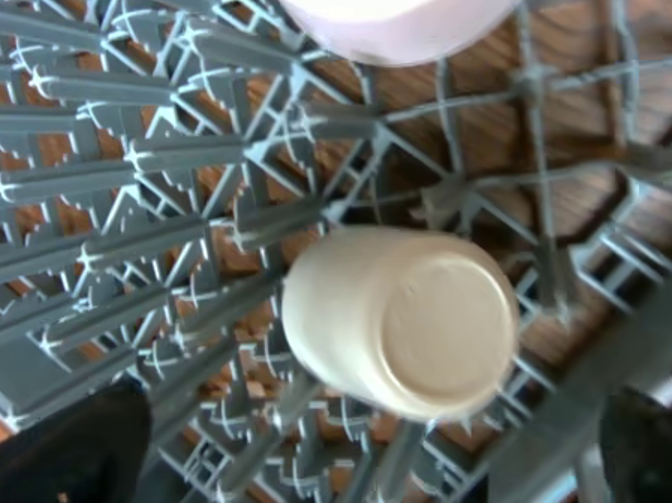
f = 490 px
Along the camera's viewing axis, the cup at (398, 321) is 145 mm out.
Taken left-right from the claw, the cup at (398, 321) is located 7 mm right.
